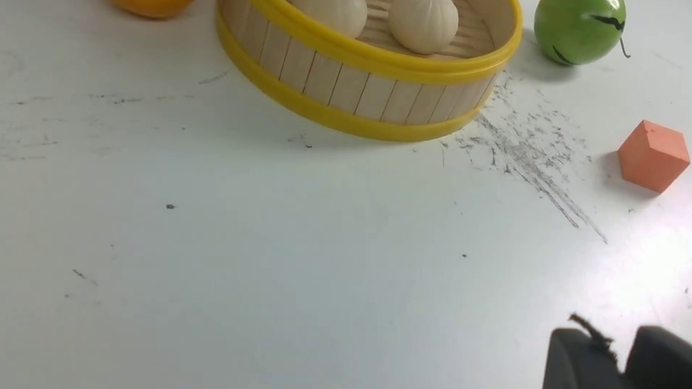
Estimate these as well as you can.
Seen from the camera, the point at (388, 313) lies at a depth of 360 mm.
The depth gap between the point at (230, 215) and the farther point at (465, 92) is 79 mm.
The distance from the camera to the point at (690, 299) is 441 mm.
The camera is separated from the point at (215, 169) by 395 mm.
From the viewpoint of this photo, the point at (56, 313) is 307 mm away.
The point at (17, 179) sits 350 mm from the camera.
